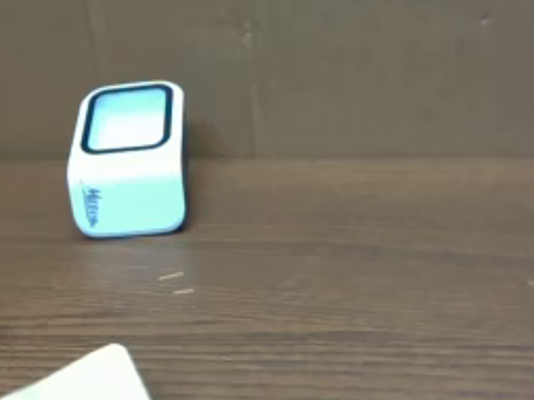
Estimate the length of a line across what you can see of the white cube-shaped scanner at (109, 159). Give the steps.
True size: about 8.9 cm
Opposite edges: (70, 159), (183, 159)
Size in pixels = 183 - 70 = 113 px
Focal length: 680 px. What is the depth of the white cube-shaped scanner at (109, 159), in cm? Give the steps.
Distance from the camera = focal length * true size / size in pixels = 680 * 8.9 / 113 = 53.6 cm
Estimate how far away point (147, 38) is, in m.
0.64
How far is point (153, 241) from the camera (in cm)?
52.8
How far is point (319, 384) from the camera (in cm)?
36.1
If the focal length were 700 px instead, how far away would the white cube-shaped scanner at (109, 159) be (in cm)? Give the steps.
Distance from the camera = focal length * true size / size in pixels = 700 * 8.9 / 113 = 55.1 cm
